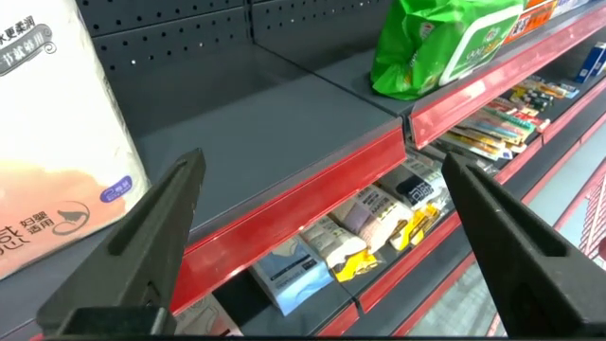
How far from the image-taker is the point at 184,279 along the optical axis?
0.225m

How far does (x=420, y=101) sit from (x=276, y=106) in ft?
0.528

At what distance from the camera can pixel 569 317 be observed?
6.6cm

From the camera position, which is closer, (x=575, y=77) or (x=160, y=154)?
(x=160, y=154)

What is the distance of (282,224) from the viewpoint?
267 mm

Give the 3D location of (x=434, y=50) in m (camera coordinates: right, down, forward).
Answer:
(0.134, -0.126, 0.310)

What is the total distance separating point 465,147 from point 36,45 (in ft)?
3.184

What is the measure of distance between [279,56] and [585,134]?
1.827 meters

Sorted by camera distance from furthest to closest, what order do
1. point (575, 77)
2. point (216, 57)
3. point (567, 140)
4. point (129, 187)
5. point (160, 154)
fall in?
point (567, 140), point (575, 77), point (216, 57), point (160, 154), point (129, 187)

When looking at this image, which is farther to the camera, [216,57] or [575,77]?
[575,77]

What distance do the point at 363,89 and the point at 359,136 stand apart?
0.332 ft

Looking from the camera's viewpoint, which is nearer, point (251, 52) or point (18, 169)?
point (18, 169)

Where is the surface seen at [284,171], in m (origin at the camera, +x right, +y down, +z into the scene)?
(-0.014, -0.004, 0.272)

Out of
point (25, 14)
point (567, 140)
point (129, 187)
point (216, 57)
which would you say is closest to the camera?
point (25, 14)

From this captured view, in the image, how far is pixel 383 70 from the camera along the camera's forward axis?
36.0cm

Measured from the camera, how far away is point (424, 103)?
34.3 cm

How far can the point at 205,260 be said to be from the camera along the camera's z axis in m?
0.234

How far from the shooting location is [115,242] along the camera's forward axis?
8.2 cm

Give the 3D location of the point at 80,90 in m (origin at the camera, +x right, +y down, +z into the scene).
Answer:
(-0.134, -0.052, 0.189)

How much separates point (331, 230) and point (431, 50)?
0.456 m

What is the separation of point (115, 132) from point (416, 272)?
40.96 inches

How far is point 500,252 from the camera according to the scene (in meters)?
0.091

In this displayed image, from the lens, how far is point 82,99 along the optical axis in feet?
0.632
